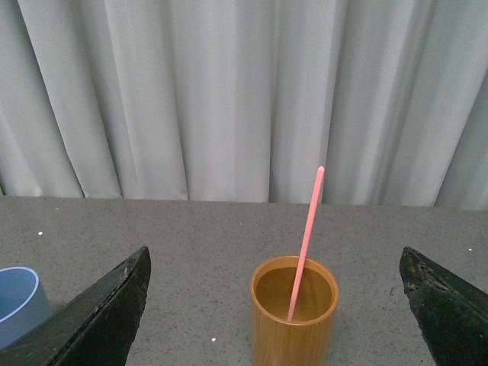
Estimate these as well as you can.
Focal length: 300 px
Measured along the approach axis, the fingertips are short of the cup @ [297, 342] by 8.5 centimeters.
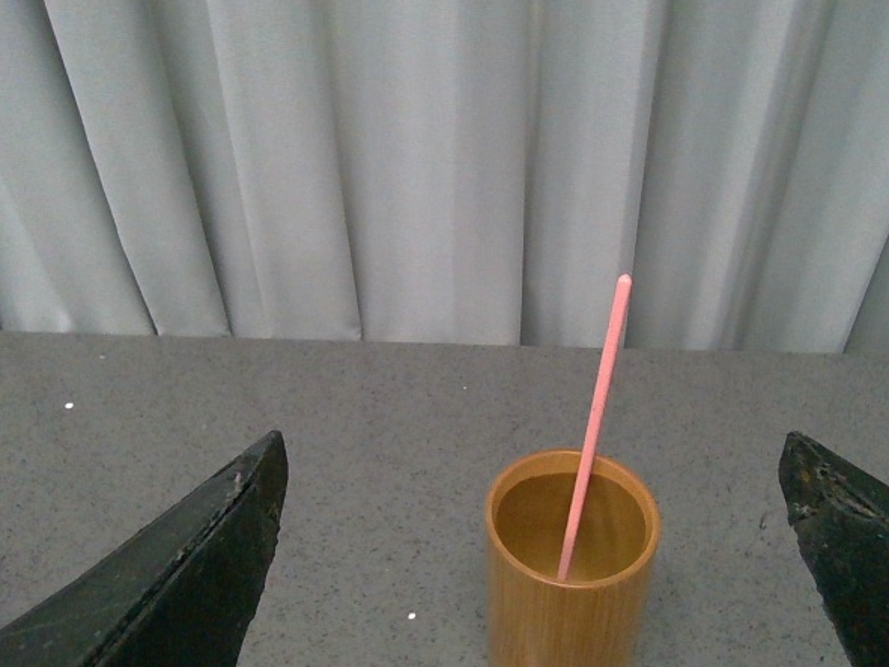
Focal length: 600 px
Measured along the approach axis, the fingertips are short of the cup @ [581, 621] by 8.5 centimeters.
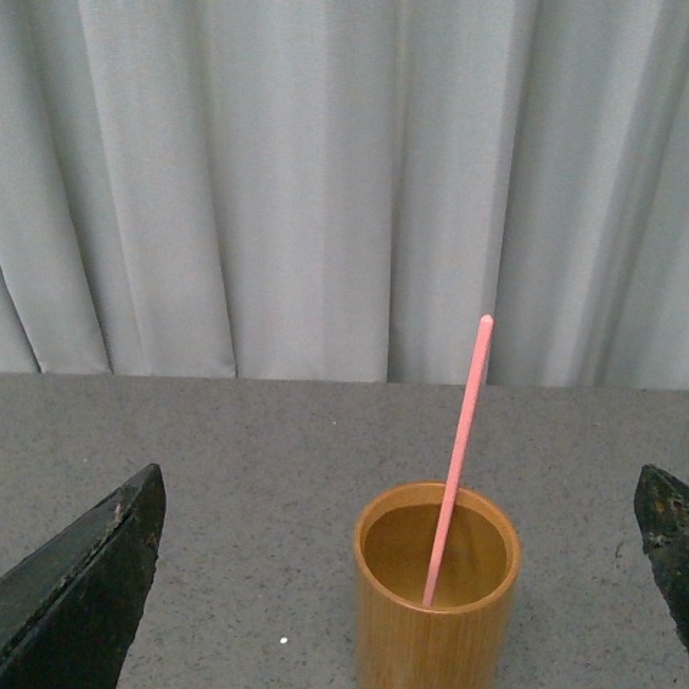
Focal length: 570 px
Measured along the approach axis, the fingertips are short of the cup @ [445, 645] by 8.5 centimeters.
